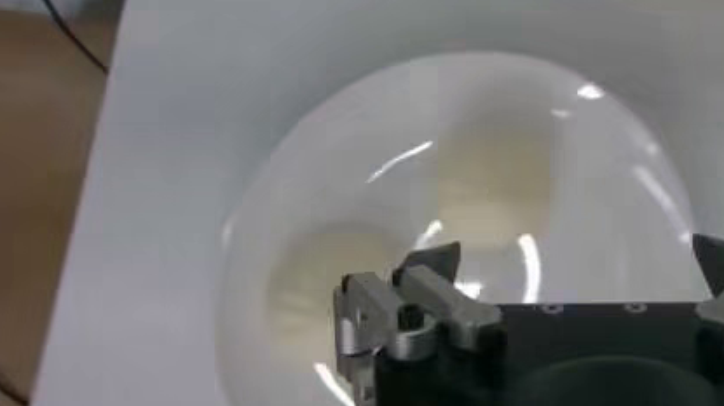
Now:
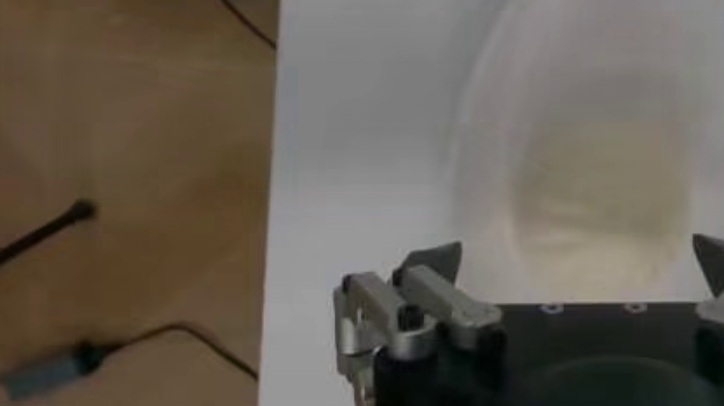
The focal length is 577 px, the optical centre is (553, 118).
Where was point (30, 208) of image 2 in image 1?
out of view
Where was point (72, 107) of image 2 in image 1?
out of view
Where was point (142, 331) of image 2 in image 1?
out of view
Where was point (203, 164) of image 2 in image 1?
[15, 187]
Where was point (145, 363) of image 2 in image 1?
out of view
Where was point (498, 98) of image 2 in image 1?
[259, 210]
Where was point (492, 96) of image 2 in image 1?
[255, 209]
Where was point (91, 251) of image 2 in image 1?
out of view
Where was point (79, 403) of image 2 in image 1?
out of view
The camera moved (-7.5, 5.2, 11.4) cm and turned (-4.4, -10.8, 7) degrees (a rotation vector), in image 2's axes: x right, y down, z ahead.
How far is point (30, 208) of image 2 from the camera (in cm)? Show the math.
Same point in image 1: out of view, so can't triangulate
Depth ≈ 98.1 cm
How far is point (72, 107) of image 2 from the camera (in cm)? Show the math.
Same point in image 1: out of view, so can't triangulate
Depth ≈ 97.3 cm
